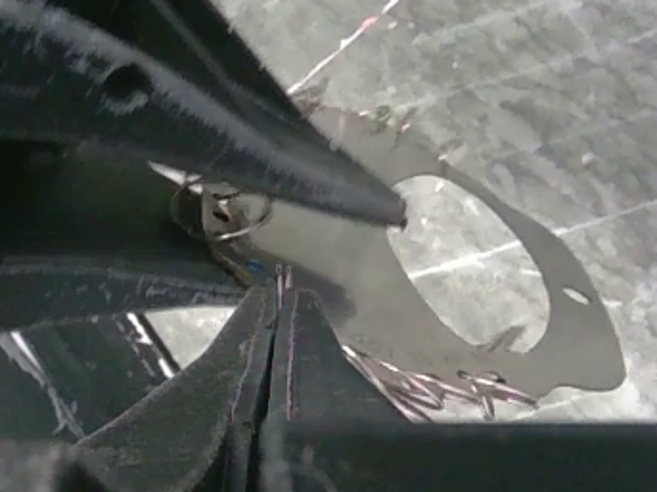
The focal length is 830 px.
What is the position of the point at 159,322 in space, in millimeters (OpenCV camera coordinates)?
(-89, 40, 437)

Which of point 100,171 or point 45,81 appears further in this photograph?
point 100,171

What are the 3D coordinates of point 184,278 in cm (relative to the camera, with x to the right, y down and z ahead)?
(-3.0, 0.7, 17.2)

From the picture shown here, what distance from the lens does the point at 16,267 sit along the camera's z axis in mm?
146

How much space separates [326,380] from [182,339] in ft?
1.135

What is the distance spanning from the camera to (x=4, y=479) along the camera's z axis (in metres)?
0.033

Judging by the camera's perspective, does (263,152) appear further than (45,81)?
Yes

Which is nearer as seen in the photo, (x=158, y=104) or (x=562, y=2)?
(x=158, y=104)

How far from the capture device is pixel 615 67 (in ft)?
1.227

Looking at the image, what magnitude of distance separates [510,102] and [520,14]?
4.1 cm

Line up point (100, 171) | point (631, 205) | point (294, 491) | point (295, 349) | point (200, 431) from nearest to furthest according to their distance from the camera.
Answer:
1. point (294, 491)
2. point (200, 431)
3. point (295, 349)
4. point (100, 171)
5. point (631, 205)

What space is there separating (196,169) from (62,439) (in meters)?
0.336

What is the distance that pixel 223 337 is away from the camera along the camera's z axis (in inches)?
4.59

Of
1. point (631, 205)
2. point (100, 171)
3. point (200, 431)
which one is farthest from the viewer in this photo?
point (631, 205)

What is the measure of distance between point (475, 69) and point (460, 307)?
11.2cm

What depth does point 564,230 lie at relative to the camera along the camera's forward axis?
38.3 cm

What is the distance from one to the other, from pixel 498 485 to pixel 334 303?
0.552 ft

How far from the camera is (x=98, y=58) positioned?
5.08 inches

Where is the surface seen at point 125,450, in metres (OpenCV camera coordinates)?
(-0.018, 0.018, 0.075)

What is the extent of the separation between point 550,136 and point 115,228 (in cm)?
26.1

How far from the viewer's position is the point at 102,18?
0.158 metres

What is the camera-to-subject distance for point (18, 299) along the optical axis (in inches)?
5.94

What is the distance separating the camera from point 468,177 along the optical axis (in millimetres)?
392
